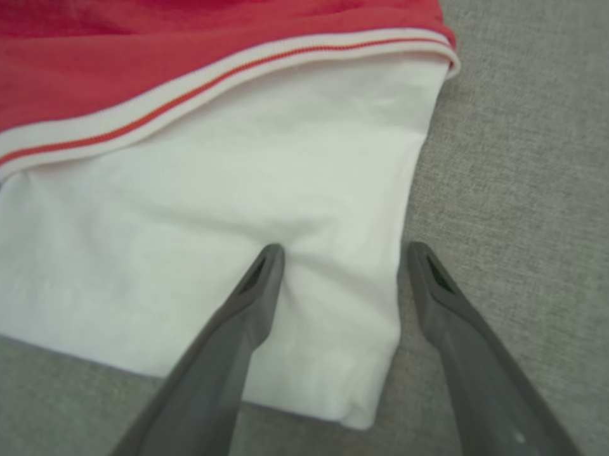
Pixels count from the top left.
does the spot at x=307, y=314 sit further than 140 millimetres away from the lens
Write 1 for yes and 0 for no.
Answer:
0
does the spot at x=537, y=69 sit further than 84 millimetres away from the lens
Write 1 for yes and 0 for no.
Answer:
1
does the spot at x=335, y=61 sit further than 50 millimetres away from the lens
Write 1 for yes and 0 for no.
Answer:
1
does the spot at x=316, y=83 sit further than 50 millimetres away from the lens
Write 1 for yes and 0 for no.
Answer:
1
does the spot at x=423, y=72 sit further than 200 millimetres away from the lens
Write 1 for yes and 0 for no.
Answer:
0
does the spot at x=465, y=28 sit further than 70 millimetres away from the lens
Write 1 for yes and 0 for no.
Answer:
1
